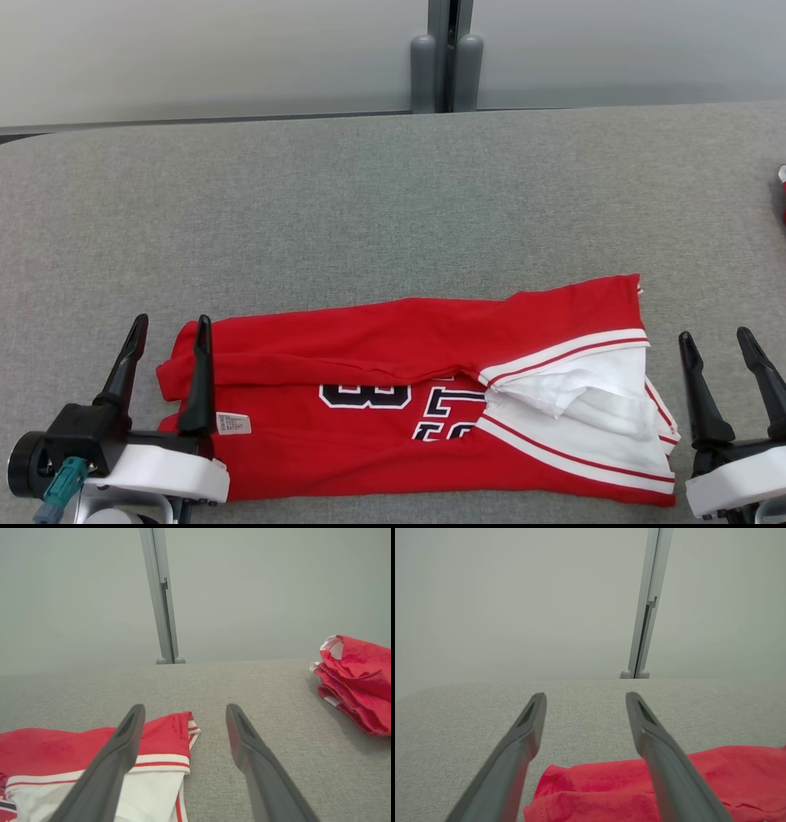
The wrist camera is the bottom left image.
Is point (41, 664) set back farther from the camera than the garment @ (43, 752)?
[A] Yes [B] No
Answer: A
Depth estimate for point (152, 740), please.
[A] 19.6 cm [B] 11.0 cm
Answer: A
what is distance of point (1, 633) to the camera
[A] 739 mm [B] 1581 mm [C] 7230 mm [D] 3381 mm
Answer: A
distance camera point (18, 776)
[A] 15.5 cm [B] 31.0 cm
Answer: A
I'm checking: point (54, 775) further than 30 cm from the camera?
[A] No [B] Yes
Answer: A
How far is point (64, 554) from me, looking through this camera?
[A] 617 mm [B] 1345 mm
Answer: A
